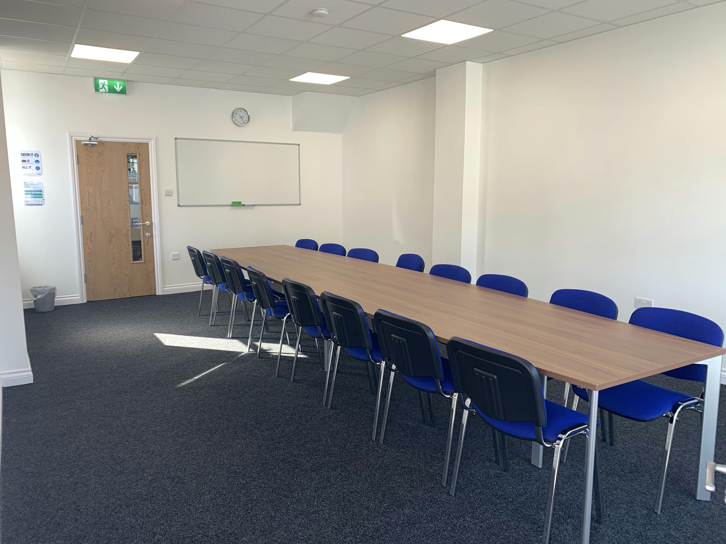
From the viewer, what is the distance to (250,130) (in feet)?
26.6

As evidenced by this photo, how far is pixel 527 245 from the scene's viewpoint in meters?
5.78

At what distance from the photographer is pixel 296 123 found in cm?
838

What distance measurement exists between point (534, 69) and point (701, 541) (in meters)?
4.77

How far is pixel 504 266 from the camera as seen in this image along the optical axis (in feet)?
20.0

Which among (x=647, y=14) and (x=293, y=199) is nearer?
(x=647, y=14)

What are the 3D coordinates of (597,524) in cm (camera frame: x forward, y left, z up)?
(236, -109, -117)

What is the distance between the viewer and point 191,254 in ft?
20.7

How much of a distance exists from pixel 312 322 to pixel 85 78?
5.48 m

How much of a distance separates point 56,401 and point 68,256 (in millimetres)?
3859

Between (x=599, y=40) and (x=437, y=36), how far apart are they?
1554 mm

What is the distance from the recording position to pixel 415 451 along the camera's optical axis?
9.90 feet

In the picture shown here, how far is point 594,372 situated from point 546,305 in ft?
4.44

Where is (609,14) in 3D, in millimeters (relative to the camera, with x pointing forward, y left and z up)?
(4293, -2093, 2184)

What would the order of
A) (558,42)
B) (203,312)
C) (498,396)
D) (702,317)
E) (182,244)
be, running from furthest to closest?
1. (182,244)
2. (203,312)
3. (558,42)
4. (702,317)
5. (498,396)

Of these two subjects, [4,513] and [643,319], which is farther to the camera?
[643,319]

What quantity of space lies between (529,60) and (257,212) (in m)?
4.75

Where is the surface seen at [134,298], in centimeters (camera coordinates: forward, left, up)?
(742, 334, -39)

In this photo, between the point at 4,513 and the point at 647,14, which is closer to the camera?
the point at 4,513

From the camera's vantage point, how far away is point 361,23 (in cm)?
457

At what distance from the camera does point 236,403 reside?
12.2 feet

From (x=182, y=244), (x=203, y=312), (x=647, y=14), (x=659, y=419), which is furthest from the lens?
(x=182, y=244)

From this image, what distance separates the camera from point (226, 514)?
242 centimetres
